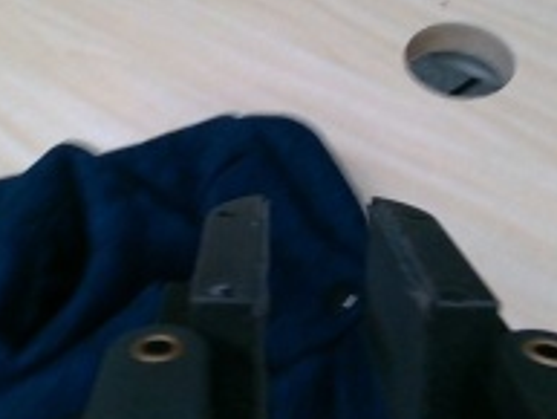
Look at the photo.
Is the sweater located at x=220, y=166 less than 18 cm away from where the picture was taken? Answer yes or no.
No.
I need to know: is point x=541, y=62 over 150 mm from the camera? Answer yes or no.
Yes.
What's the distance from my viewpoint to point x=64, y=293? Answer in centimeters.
Approximately 22.9 cm.
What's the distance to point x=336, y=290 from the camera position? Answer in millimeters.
Approximately 224 mm.
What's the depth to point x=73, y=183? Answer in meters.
Approximately 0.240 m.
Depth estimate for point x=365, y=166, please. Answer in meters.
Approximately 0.261 m.
